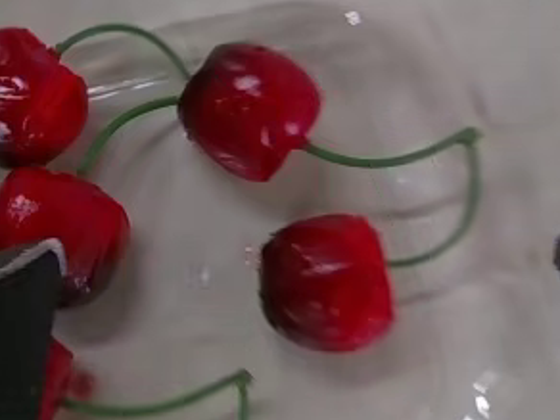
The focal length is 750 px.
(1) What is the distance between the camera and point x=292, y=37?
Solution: 19.2 cm
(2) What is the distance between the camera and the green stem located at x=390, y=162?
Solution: 18.9 cm
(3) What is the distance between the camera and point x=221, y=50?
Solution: 17.0 cm
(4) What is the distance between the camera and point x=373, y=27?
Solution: 19.3 cm
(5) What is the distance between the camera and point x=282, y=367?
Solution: 17.9 cm
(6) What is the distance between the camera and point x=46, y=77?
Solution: 16.7 cm
